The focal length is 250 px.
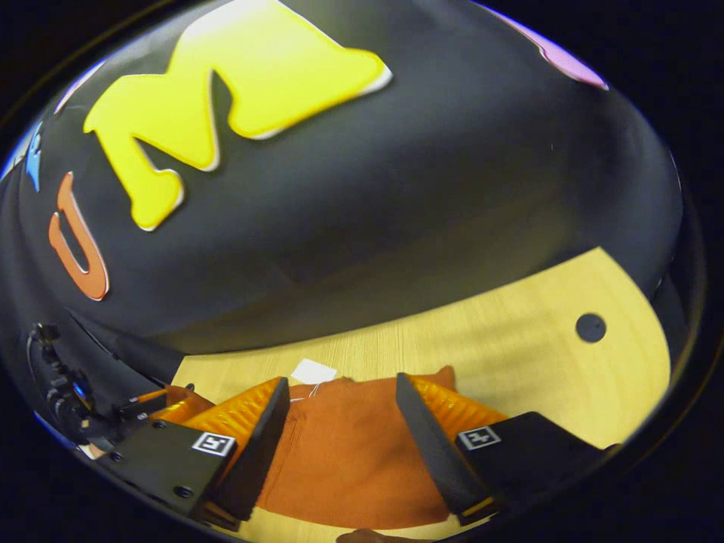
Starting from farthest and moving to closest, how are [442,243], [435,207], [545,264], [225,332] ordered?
[225,332] > [545,264] > [442,243] > [435,207]

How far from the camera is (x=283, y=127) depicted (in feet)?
0.489

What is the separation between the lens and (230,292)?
28.2 cm

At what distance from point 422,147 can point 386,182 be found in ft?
0.149

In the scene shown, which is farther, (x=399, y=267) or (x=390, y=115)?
(x=399, y=267)

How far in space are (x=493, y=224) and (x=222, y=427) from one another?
28.3 centimetres

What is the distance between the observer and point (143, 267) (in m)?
0.240

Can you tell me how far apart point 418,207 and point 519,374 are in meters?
0.253

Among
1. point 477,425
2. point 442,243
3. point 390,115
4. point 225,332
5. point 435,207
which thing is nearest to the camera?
point 477,425

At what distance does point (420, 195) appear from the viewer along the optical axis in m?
0.197

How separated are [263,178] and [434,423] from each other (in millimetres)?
220

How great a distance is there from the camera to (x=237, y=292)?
0.923 ft

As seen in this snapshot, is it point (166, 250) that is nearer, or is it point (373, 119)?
point (373, 119)

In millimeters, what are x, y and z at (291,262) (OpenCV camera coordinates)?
(-74, -11, 249)

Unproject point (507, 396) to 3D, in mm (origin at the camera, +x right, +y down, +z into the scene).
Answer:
(177, 163, 213)

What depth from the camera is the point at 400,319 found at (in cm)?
38.6

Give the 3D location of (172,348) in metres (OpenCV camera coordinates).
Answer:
(-0.514, 0.240, 0.484)

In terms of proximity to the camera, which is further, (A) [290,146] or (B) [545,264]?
(B) [545,264]

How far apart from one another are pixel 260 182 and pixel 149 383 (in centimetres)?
94.1

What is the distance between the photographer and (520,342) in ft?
0.858

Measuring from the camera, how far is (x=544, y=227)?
233mm

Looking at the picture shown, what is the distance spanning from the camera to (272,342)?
0.426 m

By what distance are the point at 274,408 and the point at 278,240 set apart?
176mm
